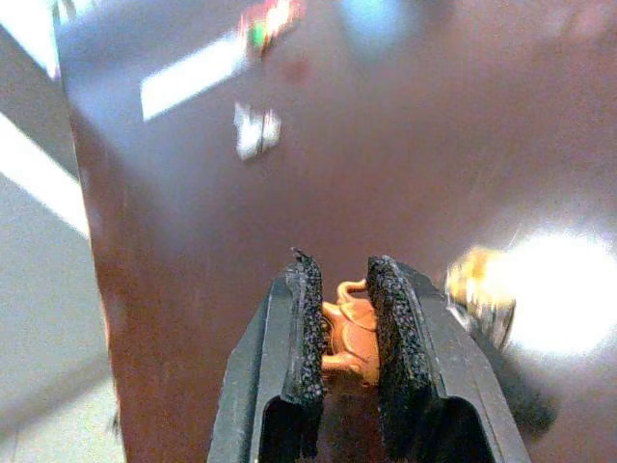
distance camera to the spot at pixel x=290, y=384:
3 in
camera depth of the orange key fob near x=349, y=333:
4 in
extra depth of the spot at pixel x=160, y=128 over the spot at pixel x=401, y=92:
3 in
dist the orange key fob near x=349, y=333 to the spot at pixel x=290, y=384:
1 in
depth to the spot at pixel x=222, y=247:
7 in
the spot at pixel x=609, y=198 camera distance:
5 in
